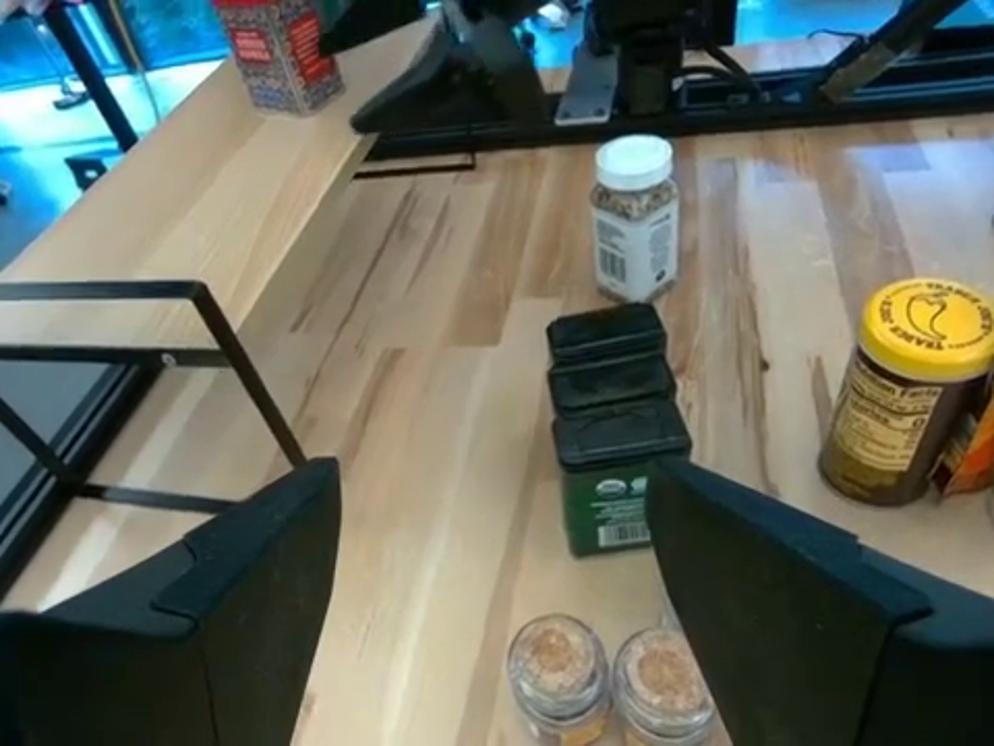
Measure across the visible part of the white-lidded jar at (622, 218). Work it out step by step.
Physical size ≈ 5.2 cm
Edge pixels: (593, 218), (678, 218)
Size in the image = 678 − 593 = 85 px
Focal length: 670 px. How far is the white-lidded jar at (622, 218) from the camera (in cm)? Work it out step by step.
Depth = focal length × physical size ÷ size in the image = 670 × 5.2 ÷ 85 = 41.0 cm
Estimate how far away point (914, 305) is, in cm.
27.0
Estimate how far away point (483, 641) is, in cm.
33.0
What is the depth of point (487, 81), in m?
0.33
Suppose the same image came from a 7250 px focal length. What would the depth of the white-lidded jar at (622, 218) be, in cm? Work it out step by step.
Depth = focal length × physical size ÷ size in the image = 7250 × 5.2 ÷ 85 = 443.5 cm
